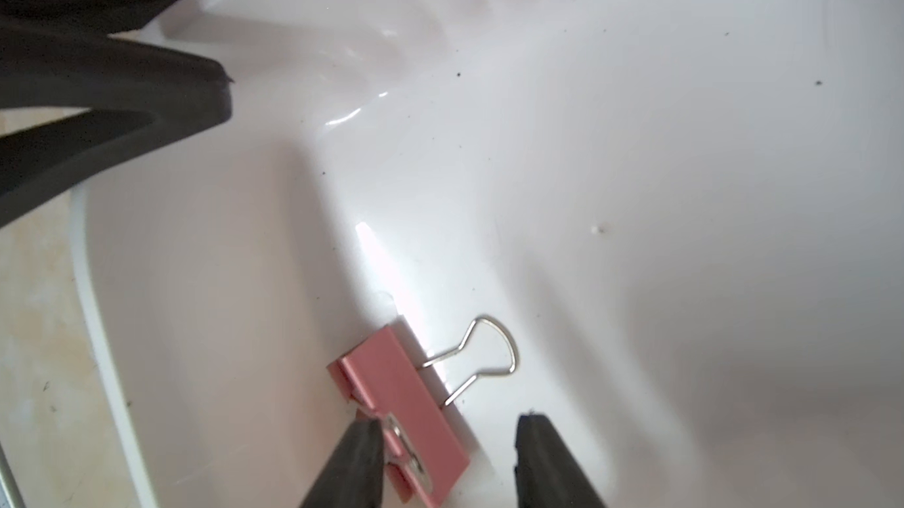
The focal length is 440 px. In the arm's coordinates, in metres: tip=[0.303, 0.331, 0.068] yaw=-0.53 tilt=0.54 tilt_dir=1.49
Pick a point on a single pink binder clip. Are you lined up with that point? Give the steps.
Single pink binder clip: at (404, 409)
Where the gripper would land: (486, 368)
Error right in the picture ≈ -0.025 m
Error up in the picture ≈ -0.011 m
Picture right, in the arm's axes = (cos(yaw), sin(yaw)) = (cos(-0.53), sin(-0.53)) = (0.863, -0.506)
Picture up, in the arm's axes = (-sin(yaw), cos(yaw)) = (0.506, 0.863)
Move = error right × picture right + error up × picture up = -0.025 × (0.863, -0.506) + (-0.011) × (0.506, 0.863) = (-0.027, 0.003) m
Goal = tip + move = (0.303, 0.331) + (-0.027, 0.003) = (0.276, 0.334) m
Length of the move = √((-0.027)² + 0.003²) = 0.027 m
Lined up (within 0.02 m)? 0.027 ≥ 0.02, so no
